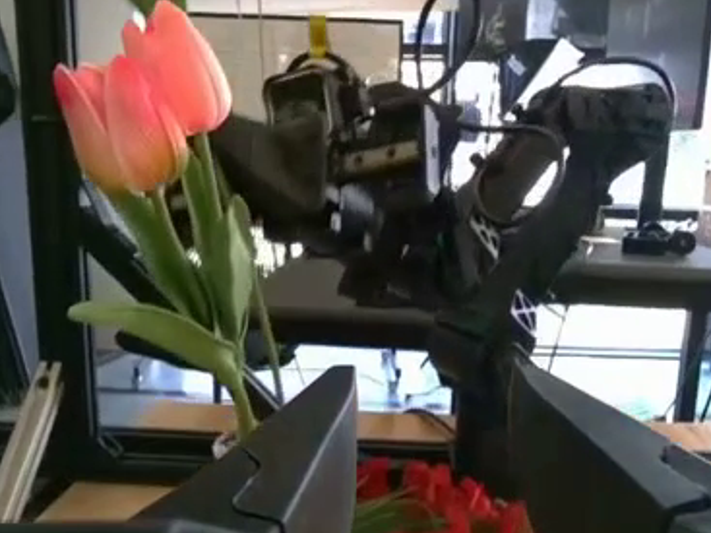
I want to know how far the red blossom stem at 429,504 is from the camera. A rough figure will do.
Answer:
44 cm
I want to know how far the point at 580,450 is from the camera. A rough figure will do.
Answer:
7 cm
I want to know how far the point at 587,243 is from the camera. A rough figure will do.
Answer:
100 cm
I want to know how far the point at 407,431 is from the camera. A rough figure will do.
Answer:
64 cm
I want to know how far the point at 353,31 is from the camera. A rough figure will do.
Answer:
283 cm
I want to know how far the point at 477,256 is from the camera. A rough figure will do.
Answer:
48 cm
